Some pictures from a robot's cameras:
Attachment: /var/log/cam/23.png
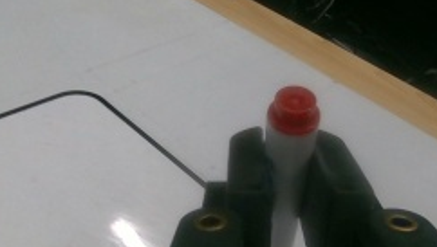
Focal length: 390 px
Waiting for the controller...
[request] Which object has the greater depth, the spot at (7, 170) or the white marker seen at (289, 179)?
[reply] the spot at (7, 170)
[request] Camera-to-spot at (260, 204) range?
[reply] 3.0 inches
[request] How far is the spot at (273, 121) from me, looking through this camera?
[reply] 3.4 inches
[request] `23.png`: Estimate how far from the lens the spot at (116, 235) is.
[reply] 7.2 inches
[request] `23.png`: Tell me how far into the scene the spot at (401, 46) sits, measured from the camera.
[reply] 62.9 inches
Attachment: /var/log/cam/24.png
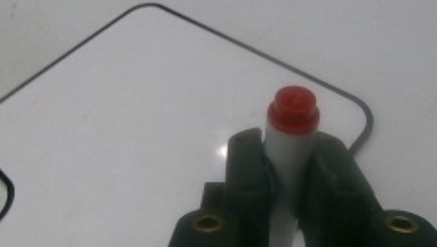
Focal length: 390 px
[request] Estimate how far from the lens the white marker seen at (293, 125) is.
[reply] 3.3 inches
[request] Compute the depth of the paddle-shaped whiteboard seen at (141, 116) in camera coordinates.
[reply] 9.5 inches
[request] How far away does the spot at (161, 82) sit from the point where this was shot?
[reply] 10.1 inches
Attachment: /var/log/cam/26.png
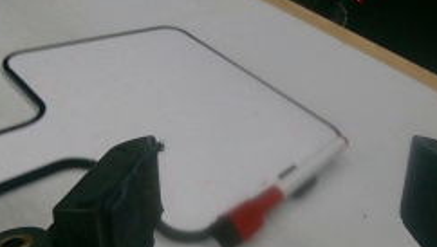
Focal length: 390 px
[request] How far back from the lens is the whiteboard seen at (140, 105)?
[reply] 10.8 inches
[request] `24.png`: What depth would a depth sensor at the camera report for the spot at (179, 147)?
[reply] 8.7 inches
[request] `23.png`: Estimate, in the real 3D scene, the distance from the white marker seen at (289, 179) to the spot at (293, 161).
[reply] 0.2 inches
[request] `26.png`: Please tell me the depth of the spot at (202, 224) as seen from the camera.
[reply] 7.8 inches
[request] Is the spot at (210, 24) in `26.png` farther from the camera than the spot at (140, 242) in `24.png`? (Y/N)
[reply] Y
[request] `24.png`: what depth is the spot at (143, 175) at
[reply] 8.4 inches
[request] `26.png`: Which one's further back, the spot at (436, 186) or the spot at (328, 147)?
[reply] the spot at (328, 147)
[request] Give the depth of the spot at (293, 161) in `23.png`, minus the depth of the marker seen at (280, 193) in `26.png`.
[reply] -5.2 inches
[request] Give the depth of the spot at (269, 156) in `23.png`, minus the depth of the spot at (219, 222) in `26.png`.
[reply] -4.3 inches
